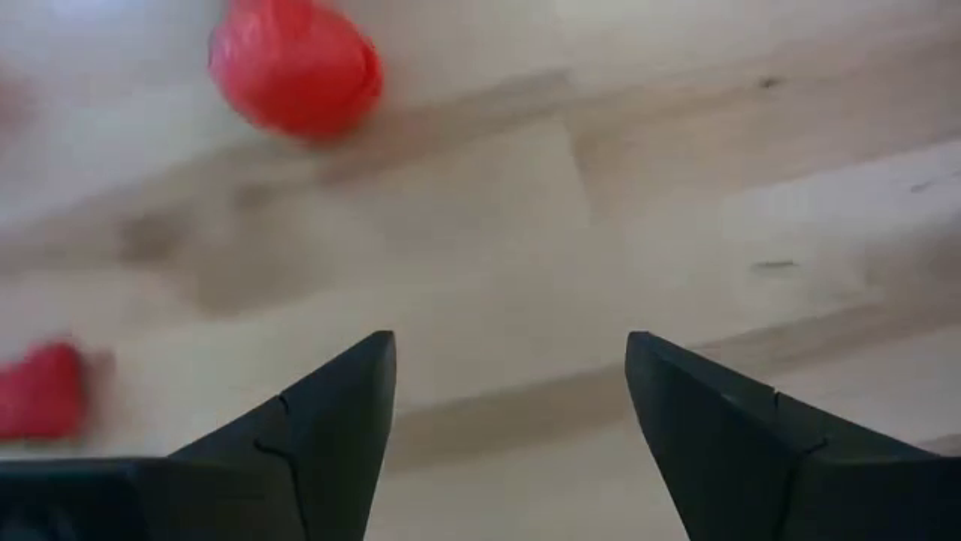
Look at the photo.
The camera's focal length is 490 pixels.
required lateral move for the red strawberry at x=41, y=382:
left
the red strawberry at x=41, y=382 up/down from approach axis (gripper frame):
33 mm down
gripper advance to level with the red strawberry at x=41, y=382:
37 mm
